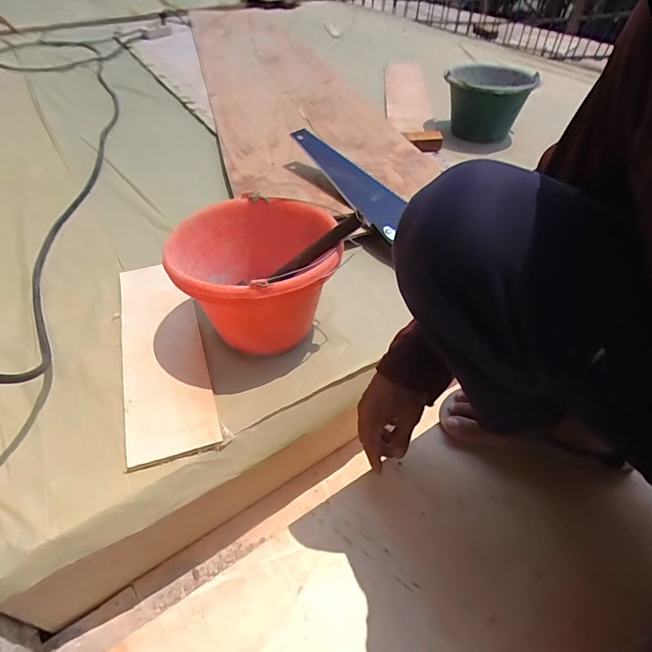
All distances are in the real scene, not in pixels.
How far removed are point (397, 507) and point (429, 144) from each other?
3.321 ft

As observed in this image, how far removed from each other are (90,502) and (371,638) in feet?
1.161

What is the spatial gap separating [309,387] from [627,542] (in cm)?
42.2

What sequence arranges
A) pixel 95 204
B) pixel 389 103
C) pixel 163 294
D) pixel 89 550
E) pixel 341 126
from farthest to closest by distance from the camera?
pixel 389 103
pixel 341 126
pixel 95 204
pixel 163 294
pixel 89 550

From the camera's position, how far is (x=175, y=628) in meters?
0.435

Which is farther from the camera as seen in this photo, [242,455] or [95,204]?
[95,204]

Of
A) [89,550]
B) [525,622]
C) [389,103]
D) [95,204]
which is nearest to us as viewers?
[525,622]

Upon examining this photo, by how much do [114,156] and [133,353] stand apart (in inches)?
28.46

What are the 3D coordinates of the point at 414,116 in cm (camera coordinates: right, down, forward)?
(28.4, -67.0, 137.9)

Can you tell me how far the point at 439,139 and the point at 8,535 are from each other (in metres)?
1.238

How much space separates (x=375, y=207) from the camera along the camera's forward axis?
88.5cm

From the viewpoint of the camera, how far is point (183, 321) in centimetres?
72.2

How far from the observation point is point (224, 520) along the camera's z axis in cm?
73.6

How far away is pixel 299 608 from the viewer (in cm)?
45.0

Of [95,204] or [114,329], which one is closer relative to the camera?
[114,329]

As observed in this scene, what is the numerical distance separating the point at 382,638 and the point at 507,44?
2.643m

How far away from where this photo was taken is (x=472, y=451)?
1.864 ft

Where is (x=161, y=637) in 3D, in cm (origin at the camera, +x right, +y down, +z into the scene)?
(-16.4, 31.1, 42.9)

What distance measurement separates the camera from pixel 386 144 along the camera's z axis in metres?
1.155

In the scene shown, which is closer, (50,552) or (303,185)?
(50,552)

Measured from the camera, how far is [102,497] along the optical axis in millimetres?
521

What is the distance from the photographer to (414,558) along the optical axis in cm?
49.4

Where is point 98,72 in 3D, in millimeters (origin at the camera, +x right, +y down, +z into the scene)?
(-842, -938, 1593)
